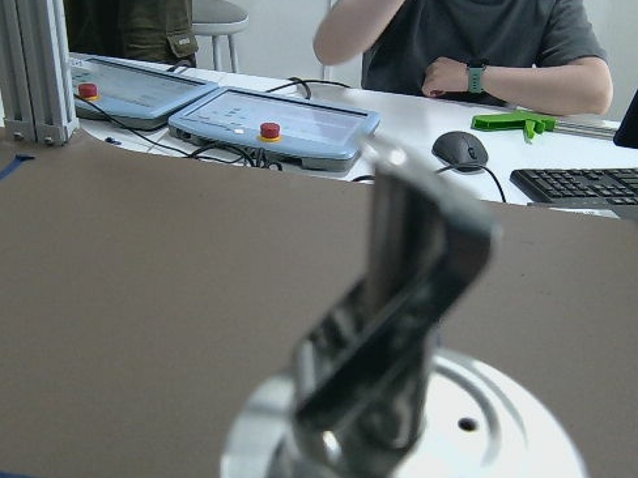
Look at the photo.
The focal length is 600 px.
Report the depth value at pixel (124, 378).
35.7 centimeters.
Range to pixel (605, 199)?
84.2 centimeters.
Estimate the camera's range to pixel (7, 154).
59.6 centimeters.
